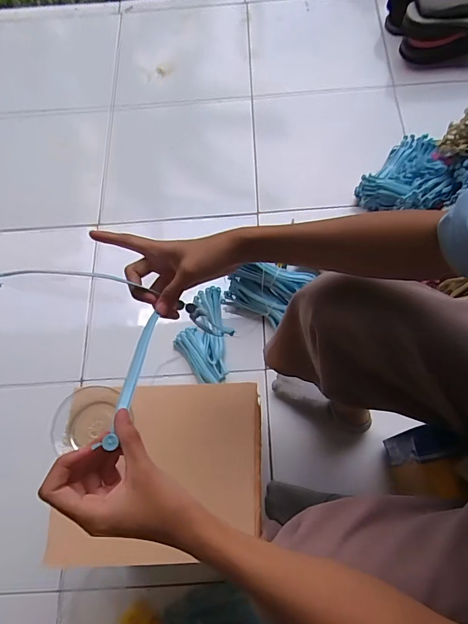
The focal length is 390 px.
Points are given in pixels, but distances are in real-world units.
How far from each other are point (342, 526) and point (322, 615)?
0.337 ft

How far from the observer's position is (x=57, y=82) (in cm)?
145.5

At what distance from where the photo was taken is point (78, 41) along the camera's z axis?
1.353m

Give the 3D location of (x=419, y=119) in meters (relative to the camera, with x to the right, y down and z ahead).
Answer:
(0.537, -0.549, 1.147)

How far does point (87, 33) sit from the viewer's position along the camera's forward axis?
4.366 feet

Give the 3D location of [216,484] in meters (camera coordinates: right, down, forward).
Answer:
(-0.025, 0.242, 0.534)

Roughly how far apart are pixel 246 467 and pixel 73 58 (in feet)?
4.700

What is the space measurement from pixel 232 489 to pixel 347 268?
34.1cm

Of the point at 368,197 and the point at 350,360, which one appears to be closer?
the point at 350,360

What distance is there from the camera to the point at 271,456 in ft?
2.458

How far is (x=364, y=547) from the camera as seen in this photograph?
0.345 metres

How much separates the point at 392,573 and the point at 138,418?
37.1 cm

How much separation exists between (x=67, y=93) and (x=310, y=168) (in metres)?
0.887

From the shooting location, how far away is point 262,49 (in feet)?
4.131

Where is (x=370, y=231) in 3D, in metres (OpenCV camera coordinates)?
(0.135, -0.078, 0.388)

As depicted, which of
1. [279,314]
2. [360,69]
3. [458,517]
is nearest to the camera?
[458,517]

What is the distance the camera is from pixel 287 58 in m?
1.297

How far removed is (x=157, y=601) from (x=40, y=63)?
1.568 meters

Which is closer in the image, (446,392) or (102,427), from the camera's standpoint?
(446,392)

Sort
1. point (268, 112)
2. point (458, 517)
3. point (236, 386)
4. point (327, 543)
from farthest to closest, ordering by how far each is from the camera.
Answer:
point (268, 112), point (236, 386), point (458, 517), point (327, 543)

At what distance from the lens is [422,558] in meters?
0.348

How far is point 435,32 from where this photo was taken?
1.011 meters

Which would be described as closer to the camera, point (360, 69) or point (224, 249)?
point (224, 249)
